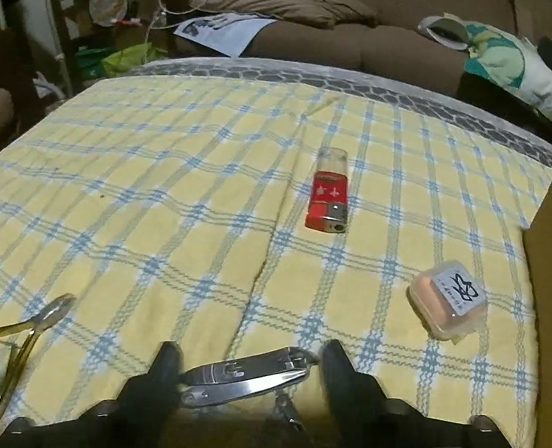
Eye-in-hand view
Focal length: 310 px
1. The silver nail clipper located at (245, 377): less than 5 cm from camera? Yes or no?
No.
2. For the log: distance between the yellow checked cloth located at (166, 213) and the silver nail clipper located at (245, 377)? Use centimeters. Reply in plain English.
The distance is about 10.5 cm.
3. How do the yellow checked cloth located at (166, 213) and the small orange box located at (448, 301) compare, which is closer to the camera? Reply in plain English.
The small orange box is nearer the lens.
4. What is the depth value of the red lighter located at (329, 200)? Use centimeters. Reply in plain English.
About 17.8 cm.
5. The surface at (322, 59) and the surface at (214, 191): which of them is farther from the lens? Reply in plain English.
The surface at (322, 59) is the farther one.
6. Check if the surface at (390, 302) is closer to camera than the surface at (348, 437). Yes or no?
No.
